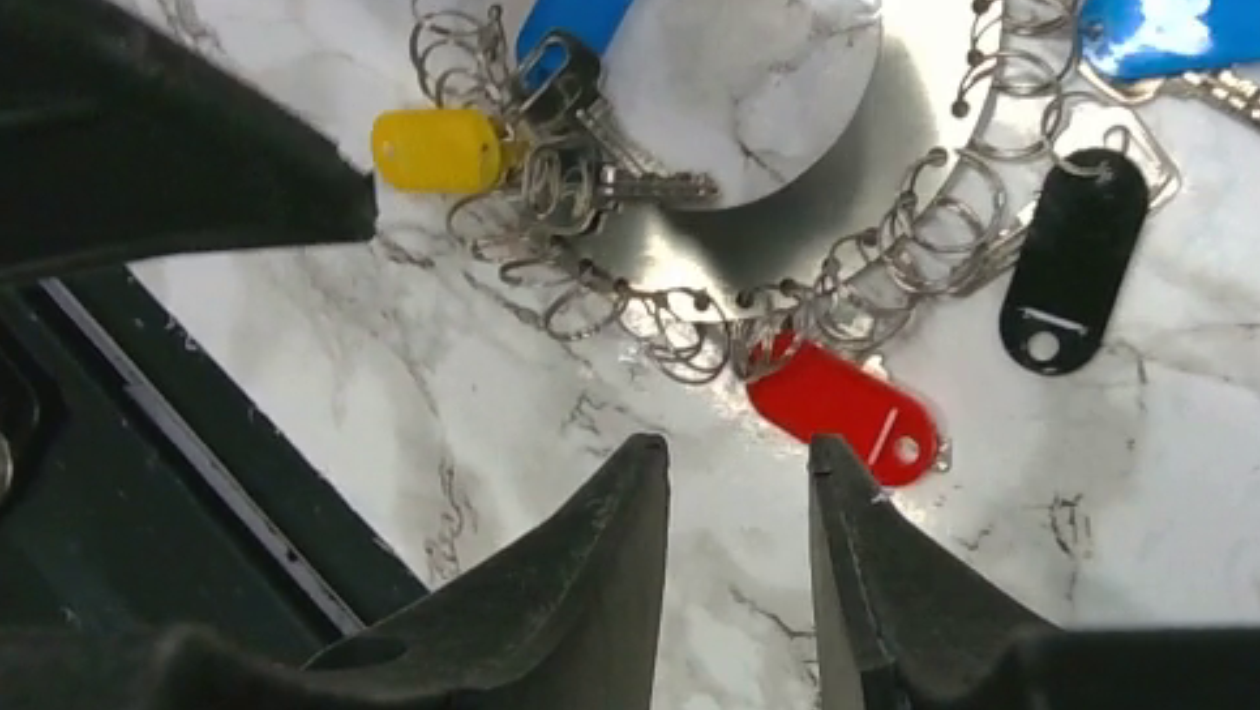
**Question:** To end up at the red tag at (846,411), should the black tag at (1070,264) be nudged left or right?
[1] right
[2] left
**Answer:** 2

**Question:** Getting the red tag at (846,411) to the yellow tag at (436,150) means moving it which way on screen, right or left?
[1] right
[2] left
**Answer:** 2

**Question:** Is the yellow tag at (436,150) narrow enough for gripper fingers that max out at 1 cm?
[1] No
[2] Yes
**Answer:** 1

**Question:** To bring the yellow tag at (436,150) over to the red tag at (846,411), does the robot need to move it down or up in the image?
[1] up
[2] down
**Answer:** 2

